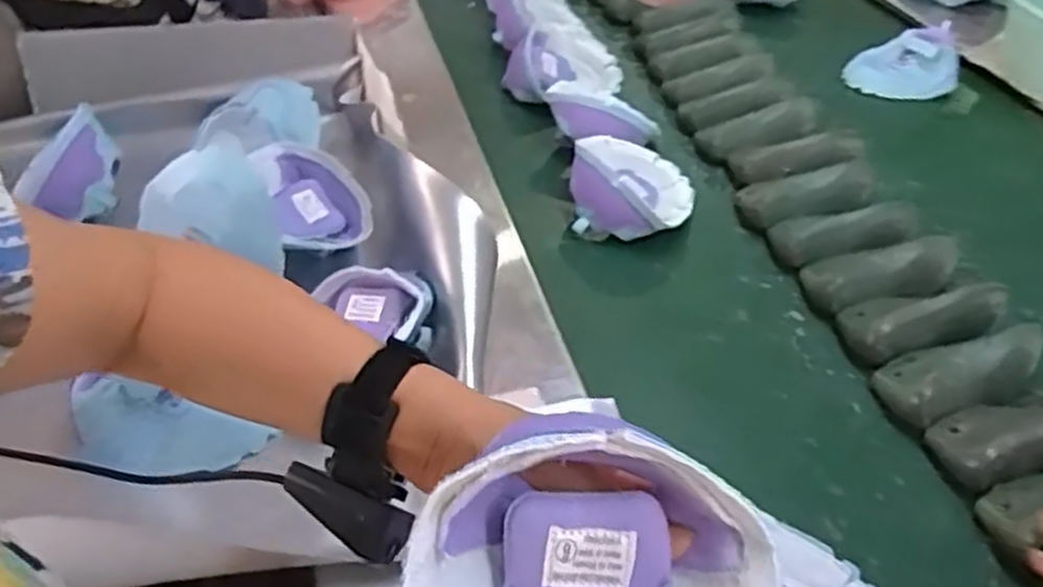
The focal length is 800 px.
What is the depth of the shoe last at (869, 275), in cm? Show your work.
Edges: (804, 292), (959, 258)
Actual span ≈ 16.2 cm
Apparent span = √((959 − 804)² + (292 − 258)²) = 159 px
Distance from the camera = focal length × actual span ÷ apparent span = 800 × 16.2 ÷ 159 = 81.5 cm
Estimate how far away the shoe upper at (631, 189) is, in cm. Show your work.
Edges: (569, 191), (694, 191)
Actual span ≈ 14.4 cm
Apparent span = 694 − 569 = 125 px
Distance from the camera = focal length × actual span ÷ apparent span = 800 × 14.4 ÷ 125 = 92.2 cm
